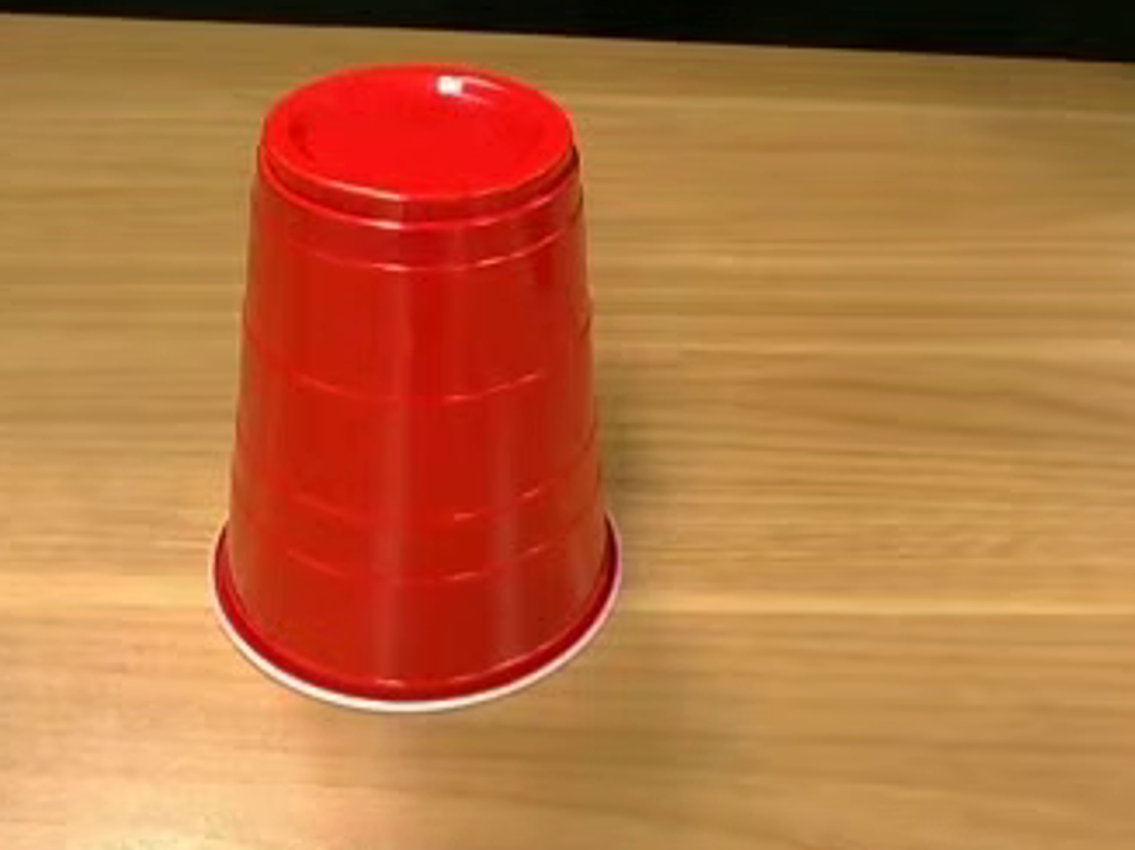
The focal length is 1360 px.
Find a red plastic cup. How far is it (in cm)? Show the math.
Pixel: (414, 546)
Edge pixels: (414, 67), (414, 706)
Size in pixels = 706 - 67 = 639 px
Actual size ≈ 13.5 cm
Distance from the camera = focal length × actual size / size in pixels = 1360 × 13.5 / 639 = 28.7 cm
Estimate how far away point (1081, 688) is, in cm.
30.2
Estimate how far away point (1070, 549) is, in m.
0.34
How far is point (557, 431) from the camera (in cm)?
27.3
